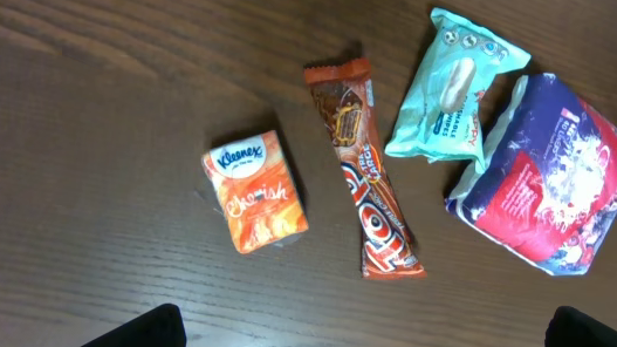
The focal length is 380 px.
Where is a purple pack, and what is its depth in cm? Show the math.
Pixel: (542, 202)
Edge pixels: (508, 248), (593, 109)
Size in the image = sqrt((593 - 508)^2 + (248 - 109)^2) = 163 px
Physical size: about 12.9 cm
Depth = focal length * physical size / size in the image = 380 * 12.9 / 163 = 30.1 cm
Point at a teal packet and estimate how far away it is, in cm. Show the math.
Pixel: (470, 55)
Edge pixels: (438, 159), (483, 27)
Size in the image = sqrt((483 - 438)^2 + (159 - 27)^2) = 139 px
Physical size: about 10.9 cm
Depth = focal length * physical size / size in the image = 380 * 10.9 / 139 = 29.8 cm
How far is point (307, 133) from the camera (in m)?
0.30
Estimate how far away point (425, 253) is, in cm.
33.1
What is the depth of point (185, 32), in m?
0.27
